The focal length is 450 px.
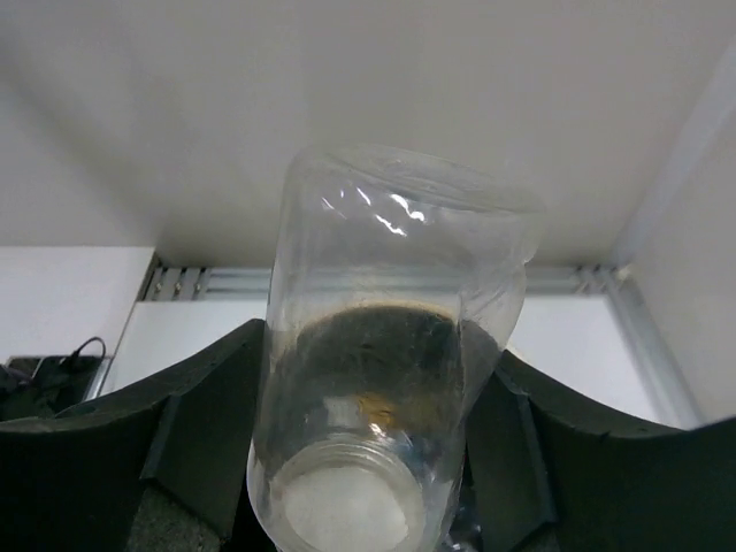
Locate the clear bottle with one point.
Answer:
(391, 286)

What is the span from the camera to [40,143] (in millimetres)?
550

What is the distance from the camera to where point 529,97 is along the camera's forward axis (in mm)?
523

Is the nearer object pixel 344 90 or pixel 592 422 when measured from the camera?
pixel 592 422

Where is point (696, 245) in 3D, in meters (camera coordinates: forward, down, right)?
(0.584, -0.036, 0.416)

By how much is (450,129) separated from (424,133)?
0.102ft

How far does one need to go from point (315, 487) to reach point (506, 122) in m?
0.51

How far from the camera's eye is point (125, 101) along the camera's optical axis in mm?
512

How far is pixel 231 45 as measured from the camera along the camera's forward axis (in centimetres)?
46.8

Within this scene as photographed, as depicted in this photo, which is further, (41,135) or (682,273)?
(682,273)

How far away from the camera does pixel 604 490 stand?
0.05 metres

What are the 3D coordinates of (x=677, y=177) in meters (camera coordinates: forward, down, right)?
(0.610, -0.130, 0.410)

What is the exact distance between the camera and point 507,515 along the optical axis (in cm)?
8.8

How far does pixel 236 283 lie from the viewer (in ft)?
2.27

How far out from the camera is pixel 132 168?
0.58m

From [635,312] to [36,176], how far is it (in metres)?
0.86

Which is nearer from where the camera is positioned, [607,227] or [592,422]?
[592,422]

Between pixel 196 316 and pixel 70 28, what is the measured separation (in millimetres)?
362
